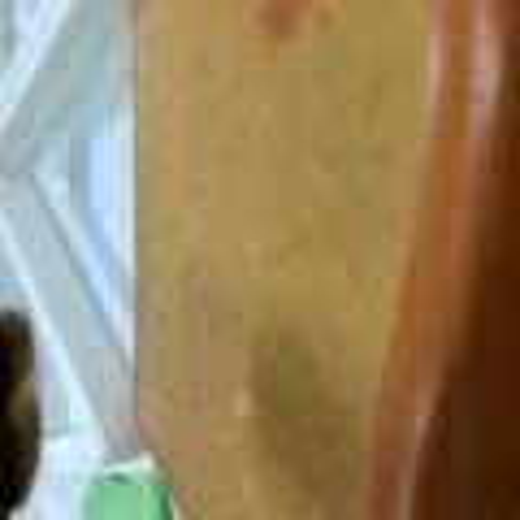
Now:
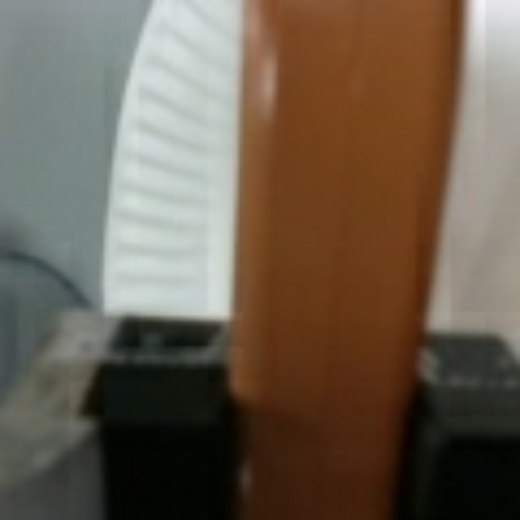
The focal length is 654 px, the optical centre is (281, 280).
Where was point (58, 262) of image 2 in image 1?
out of view
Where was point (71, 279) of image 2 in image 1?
out of view
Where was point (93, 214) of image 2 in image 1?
out of view
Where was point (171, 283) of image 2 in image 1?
out of view
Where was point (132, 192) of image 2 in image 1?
out of view
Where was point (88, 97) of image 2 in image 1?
out of view
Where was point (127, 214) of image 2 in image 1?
out of view
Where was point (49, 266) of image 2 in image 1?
out of view
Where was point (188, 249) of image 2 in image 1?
out of view
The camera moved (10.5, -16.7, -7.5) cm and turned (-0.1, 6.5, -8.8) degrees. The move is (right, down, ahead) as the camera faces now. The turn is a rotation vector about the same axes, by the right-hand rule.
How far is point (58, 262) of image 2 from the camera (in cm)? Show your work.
Match in image 1: out of view, so can't triangulate
Estimated depth ≈ 26.3 cm
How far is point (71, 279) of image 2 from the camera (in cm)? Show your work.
Match in image 1: out of view, so can't triangulate
Estimated depth ≈ 25.6 cm
